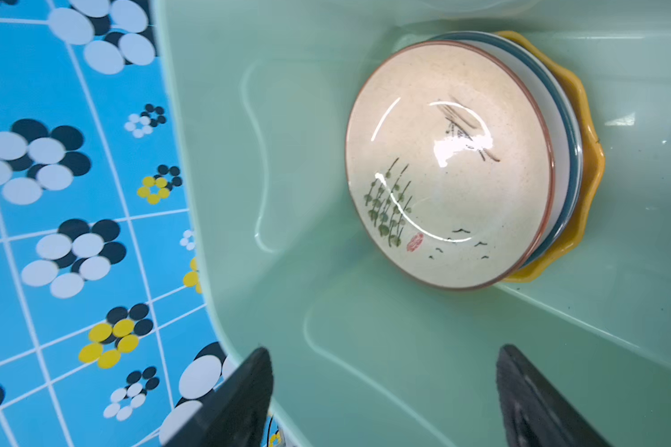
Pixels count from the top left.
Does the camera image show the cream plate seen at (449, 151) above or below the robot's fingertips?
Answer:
above
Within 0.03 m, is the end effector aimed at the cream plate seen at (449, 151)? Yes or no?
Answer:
no
